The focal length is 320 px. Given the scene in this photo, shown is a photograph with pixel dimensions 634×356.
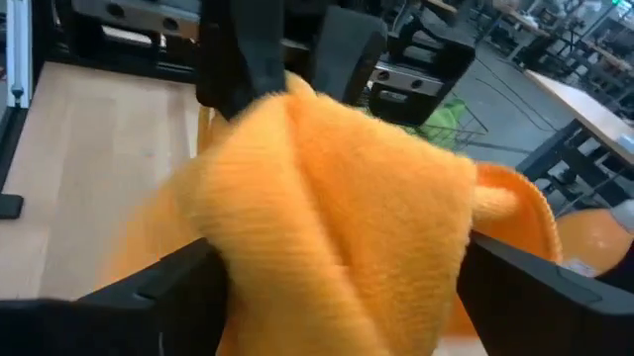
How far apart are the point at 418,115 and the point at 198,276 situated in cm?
15.2

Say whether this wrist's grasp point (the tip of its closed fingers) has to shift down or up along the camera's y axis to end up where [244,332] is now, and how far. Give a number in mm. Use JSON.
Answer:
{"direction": "down", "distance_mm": 23}

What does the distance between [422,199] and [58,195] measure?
39.9cm

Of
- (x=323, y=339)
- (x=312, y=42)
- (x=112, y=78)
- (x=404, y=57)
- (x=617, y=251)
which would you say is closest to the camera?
(x=323, y=339)

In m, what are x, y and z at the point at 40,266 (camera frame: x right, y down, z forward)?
(-0.252, 0.079, 0.290)

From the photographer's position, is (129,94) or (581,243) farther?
(129,94)

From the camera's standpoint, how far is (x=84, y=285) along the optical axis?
0.966ft

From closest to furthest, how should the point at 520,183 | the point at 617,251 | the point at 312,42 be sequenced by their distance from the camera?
the point at 520,183, the point at 312,42, the point at 617,251

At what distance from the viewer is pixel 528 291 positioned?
0.233 ft

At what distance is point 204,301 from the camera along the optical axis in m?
0.076

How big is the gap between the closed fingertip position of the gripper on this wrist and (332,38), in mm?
77

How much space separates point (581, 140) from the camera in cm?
220.1

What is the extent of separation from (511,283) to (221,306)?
7.3 centimetres

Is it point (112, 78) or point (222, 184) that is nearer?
point (222, 184)

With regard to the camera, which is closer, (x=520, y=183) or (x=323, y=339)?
(x=323, y=339)

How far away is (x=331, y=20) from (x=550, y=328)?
0.120m

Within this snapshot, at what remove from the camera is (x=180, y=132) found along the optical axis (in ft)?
1.546

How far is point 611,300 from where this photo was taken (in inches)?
2.40

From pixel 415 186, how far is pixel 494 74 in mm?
5585

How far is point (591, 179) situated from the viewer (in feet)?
7.359

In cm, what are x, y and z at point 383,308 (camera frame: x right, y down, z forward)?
(1.6, 3.0, 7.5)

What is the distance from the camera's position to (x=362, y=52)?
0.429ft

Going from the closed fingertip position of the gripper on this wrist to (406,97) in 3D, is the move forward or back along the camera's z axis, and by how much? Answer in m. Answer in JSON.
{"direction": "forward", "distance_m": 0.072}

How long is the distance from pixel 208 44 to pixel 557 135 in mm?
2770

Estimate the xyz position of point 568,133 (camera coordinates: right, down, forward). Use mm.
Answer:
(1733, -326, 2195)

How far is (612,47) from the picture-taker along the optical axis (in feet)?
10.940

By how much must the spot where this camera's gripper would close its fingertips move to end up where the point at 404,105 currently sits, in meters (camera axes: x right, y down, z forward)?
(0.040, -0.062, 0.075)
